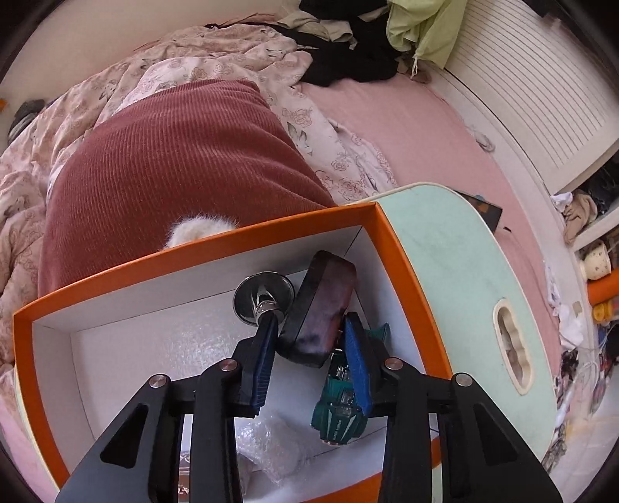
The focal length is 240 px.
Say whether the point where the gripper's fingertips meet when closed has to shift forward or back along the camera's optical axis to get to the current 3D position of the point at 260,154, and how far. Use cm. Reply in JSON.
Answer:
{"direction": "forward", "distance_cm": 3.7}

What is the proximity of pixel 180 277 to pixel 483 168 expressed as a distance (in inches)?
27.21

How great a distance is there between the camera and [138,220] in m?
0.127

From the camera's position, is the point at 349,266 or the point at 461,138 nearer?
the point at 349,266

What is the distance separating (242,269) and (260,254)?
1.5 centimetres

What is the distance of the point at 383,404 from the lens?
0.062 metres

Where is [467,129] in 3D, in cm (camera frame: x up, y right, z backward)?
(41.4, 50.2, -54.3)

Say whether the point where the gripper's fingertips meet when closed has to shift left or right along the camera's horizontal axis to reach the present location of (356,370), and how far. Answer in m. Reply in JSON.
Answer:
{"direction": "right", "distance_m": 0.019}

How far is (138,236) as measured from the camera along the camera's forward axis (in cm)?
12.8

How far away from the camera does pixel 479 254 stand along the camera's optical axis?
17.6 centimetres

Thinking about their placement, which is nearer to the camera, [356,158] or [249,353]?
[249,353]

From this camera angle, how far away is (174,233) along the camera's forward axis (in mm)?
133

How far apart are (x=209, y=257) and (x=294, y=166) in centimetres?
11.8

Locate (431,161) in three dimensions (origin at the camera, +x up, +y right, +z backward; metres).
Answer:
(0.211, 0.263, -0.431)

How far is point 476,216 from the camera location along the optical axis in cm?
19.3

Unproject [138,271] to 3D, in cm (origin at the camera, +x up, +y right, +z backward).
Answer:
(-0.5, -7.4, -8.5)

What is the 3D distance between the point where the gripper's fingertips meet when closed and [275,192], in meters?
0.088

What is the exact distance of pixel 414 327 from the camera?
0.302 feet

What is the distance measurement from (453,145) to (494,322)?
0.523 metres

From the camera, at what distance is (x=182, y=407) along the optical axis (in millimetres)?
61

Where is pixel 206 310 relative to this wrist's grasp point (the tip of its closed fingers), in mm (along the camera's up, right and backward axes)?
(4, -62, -4)

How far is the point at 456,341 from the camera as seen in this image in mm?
145

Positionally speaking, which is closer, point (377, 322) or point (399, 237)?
point (377, 322)

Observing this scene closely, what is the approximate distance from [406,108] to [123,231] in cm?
66.8

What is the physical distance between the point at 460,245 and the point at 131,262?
9.01 inches

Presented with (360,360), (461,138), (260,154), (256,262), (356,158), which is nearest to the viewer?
(360,360)

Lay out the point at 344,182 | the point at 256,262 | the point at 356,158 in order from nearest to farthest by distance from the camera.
the point at 256,262
the point at 344,182
the point at 356,158
